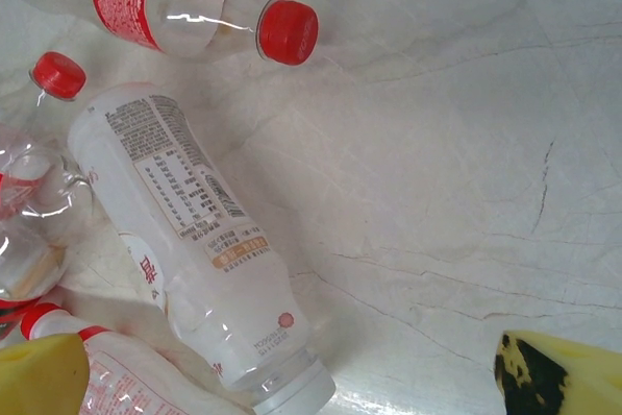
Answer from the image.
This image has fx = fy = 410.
For the fingers to line up with the white-labelled bottle @ column 213, row 271, the hand should shift 3.5 centimeters left.
To center on the barcode label @ column 231, row 208, the arm must translate left.
To point straight at the red cap @ column 290, row 23, the robot's hand shifts in its camera picture up.
Counting only the direction the gripper points, the red cap @ column 290, row 23 is ahead of the jaw tips by 14.4 centimeters.
